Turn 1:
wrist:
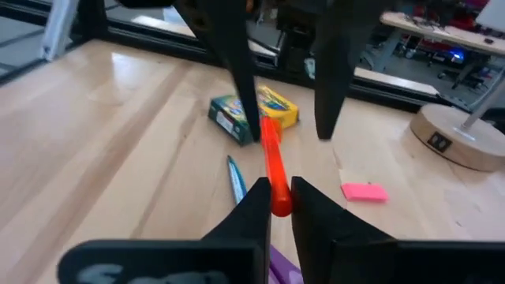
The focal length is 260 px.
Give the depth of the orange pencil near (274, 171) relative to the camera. Roughly 115 mm.
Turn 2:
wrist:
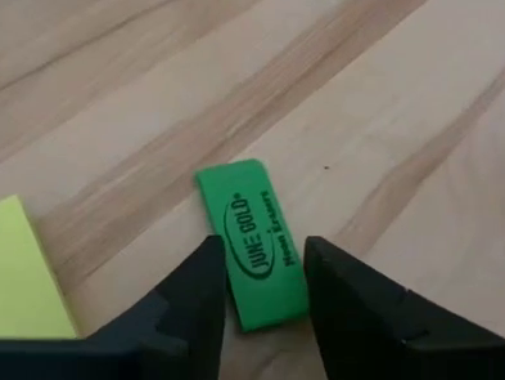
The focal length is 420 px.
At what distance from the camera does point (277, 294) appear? Roughly 101 mm.
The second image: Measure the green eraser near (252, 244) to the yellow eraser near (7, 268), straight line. Roughly 60 mm.
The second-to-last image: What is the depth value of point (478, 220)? Roughly 294 mm.
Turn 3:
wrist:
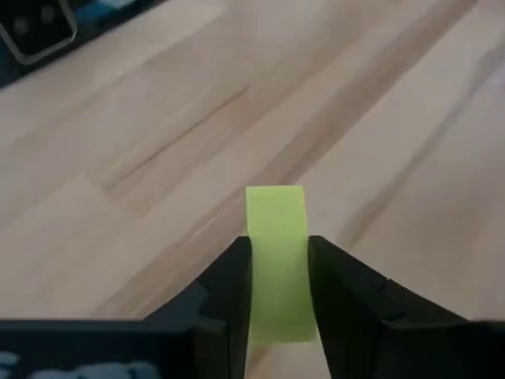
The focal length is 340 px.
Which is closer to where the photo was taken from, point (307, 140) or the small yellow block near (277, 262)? The small yellow block near (277, 262).
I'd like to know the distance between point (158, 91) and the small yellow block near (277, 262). Roughly 167 mm.
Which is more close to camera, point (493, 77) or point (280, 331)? Point (280, 331).
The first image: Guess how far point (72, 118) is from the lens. Roughly 286 mm.
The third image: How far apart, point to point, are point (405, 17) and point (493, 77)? Roughly 85 mm.
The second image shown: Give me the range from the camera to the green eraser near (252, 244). Roughly 107 mm.
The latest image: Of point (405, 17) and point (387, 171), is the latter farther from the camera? Nope.
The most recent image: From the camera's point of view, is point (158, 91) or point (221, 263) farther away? Point (158, 91).
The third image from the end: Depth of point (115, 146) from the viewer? Roughly 266 mm.
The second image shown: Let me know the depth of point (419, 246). Roughly 119 mm.
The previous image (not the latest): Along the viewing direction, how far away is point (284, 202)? Roughly 120 mm.
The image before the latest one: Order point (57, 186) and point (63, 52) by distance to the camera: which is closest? Point (57, 186).
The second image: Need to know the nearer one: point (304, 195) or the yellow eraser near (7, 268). The yellow eraser near (7, 268).
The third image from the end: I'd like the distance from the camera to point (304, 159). Roughly 314 mm.
